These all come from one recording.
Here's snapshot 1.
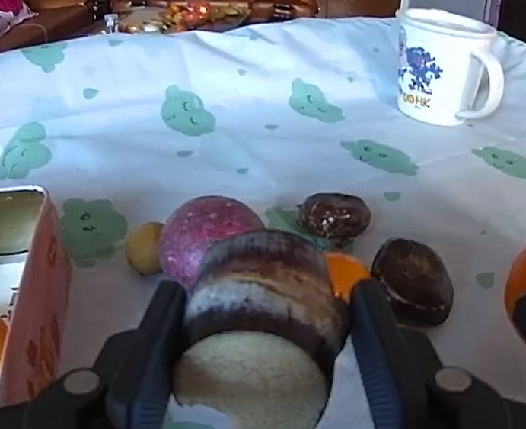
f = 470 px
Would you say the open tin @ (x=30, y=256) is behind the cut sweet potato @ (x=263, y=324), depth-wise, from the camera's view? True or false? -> true
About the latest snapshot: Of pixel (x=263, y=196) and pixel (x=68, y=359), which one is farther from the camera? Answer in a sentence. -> Comparing pixel (x=263, y=196) and pixel (x=68, y=359), the more distant object is pixel (x=263, y=196).
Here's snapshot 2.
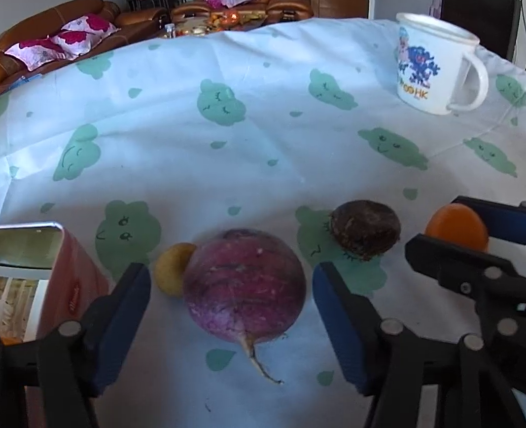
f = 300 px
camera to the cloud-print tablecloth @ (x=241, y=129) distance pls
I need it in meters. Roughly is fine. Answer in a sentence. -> Along the camera's viewing axis, the cloud-print tablecloth @ (x=241, y=129) is 0.26 meters out.
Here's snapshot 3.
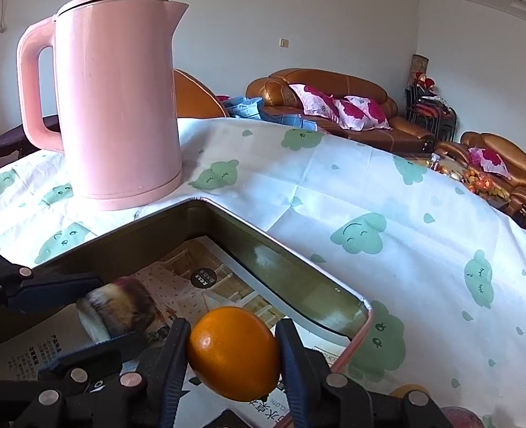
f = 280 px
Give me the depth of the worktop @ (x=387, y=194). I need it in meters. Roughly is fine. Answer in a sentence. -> The distance between the lens and the worktop @ (x=387, y=194) is 0.28 meters.
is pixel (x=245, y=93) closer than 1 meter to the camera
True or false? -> false
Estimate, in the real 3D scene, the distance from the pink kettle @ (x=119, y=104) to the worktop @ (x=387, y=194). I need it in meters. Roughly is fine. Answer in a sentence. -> In the real scene, the pink kettle @ (x=119, y=104) and the worktop @ (x=387, y=194) are separated by 0.28 meters, point to point.
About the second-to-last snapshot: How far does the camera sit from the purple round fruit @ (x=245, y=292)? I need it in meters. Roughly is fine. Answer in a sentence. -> The purple round fruit @ (x=245, y=292) has a depth from the camera of 0.11 meters.
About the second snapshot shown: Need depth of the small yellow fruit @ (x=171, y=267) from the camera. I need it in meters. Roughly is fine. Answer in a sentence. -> Looking through the camera, the small yellow fruit @ (x=171, y=267) is about 0.14 meters away.
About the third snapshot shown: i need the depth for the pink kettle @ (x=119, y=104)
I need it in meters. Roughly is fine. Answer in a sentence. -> From the lens, the pink kettle @ (x=119, y=104) is about 0.22 meters away.
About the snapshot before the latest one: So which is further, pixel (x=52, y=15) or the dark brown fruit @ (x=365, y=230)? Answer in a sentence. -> Of pixel (x=52, y=15) and the dark brown fruit @ (x=365, y=230), the more remote from the camera is pixel (x=52, y=15).
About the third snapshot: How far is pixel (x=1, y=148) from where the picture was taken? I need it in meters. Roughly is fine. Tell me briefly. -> The z-distance from the camera to pixel (x=1, y=148) is 1.15 meters.
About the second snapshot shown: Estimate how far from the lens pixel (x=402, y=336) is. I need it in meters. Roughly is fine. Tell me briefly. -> The camera is separated from pixel (x=402, y=336) by 0.07 meters.
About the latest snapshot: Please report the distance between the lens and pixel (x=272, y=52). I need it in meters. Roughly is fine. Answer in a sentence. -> Seen from the camera, pixel (x=272, y=52) lies at a depth of 2.47 meters.
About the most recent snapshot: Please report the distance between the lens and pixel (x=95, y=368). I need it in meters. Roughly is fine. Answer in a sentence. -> The distance between the camera and pixel (x=95, y=368) comes out to 0.09 meters.
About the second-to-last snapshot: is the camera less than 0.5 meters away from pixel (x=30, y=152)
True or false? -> true
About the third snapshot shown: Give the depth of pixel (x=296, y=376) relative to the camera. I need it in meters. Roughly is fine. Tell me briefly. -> Pixel (x=296, y=376) has a depth from the camera of 0.08 meters.
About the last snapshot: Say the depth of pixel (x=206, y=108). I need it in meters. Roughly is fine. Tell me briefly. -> Pixel (x=206, y=108) has a depth from the camera of 1.15 meters.
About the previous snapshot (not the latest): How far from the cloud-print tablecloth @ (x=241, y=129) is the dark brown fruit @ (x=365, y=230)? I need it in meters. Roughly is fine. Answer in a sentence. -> The distance separating the dark brown fruit @ (x=365, y=230) and the cloud-print tablecloth @ (x=241, y=129) is roughly 0.15 meters.
